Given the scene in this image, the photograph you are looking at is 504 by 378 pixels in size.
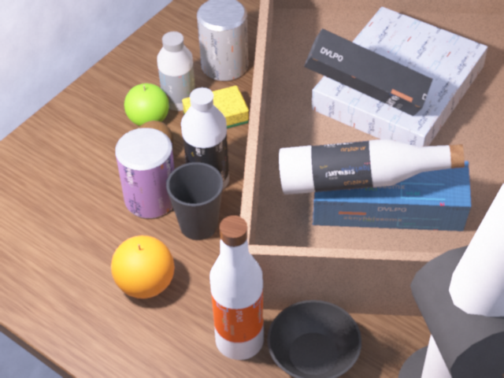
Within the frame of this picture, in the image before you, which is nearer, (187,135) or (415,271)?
(415,271)

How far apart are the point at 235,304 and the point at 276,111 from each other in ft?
1.455

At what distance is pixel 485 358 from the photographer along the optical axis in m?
1.017

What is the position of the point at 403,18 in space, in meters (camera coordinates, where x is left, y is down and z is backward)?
(-0.238, -0.267, -1.577)

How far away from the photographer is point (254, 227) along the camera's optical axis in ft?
4.383

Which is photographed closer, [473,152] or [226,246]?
[226,246]

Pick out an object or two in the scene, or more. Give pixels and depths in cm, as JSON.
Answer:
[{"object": "bowl", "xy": [314, 340], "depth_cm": 125.5}, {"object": "bottle", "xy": [361, 164], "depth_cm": 126.5}]

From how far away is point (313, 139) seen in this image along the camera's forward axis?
4.834 feet

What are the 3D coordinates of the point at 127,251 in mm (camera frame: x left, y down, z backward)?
(156, 79, -1264)

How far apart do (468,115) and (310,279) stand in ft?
1.403

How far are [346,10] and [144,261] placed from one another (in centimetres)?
62.6

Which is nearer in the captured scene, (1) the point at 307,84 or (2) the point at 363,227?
(2) the point at 363,227

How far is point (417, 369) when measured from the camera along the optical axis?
3.909ft

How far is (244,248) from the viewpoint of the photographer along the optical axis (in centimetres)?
110.0

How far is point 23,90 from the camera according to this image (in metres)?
1.580

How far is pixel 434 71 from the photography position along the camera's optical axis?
1.500 m

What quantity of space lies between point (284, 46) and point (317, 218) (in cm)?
36.8

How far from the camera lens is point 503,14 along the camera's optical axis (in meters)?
1.635
